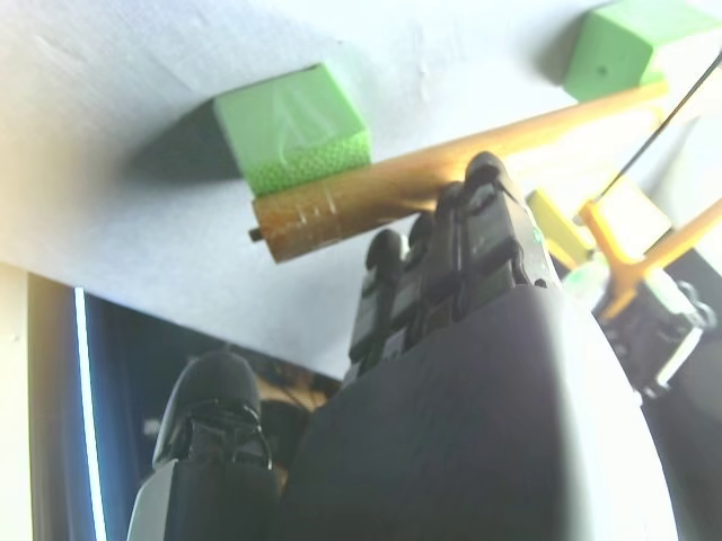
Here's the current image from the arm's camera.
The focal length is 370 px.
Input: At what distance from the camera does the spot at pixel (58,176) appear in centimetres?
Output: around 16.8 centimetres
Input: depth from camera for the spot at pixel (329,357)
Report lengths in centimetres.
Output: around 47.1 centimetres
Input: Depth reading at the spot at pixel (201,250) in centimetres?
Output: around 24.3 centimetres
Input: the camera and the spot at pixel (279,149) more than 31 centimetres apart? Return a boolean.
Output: false
